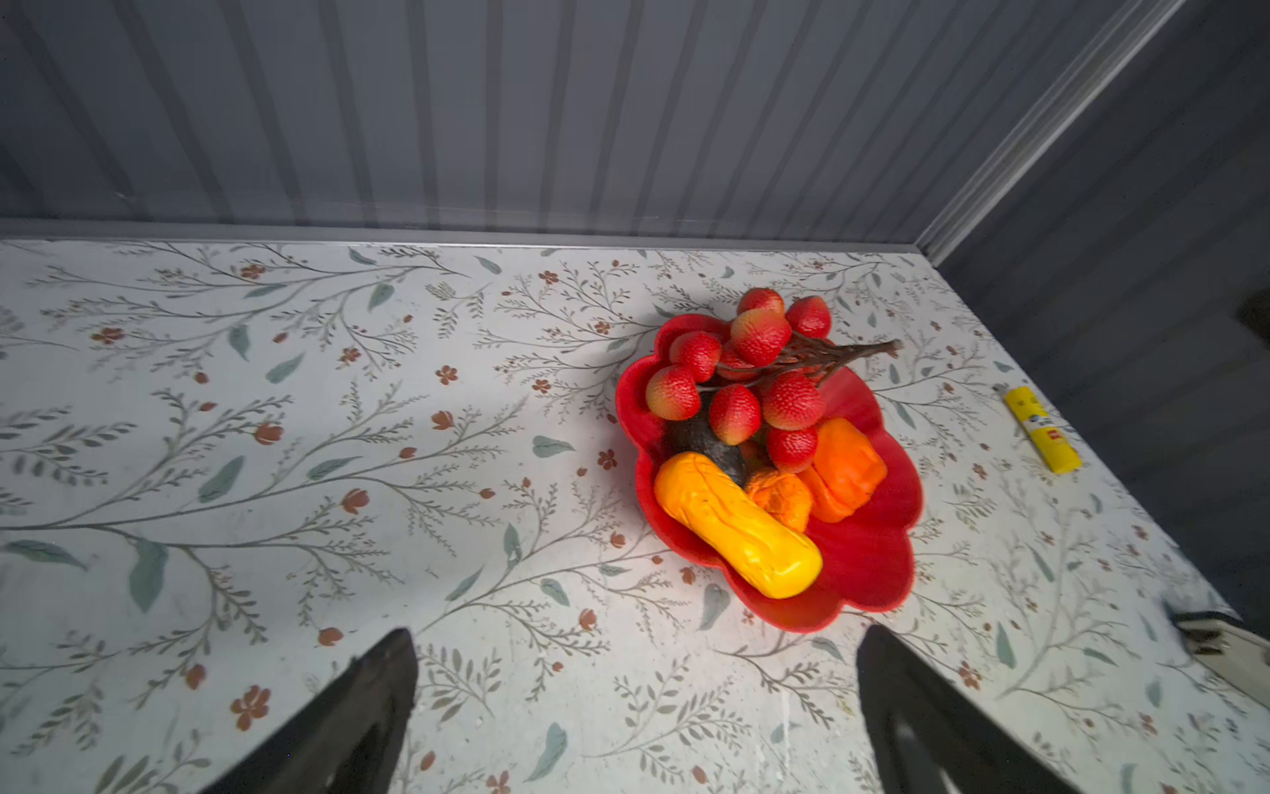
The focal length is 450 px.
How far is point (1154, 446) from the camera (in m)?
0.55
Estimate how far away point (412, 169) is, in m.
0.42
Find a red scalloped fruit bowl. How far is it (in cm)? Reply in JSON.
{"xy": [866, 547], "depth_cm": 34.1}
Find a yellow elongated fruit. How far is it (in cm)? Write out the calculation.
Location: (774, 555)
Endpoints: (716, 549), (754, 502)
Size in pixels = √((754 - 716)² + (549 - 502)²) = 60 px
Actual size ≈ 3.8 cm
Depth = focal length · actual size / size in pixels = 450 · 3.8 / 60 = 28.5 cm
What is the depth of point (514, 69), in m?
0.38
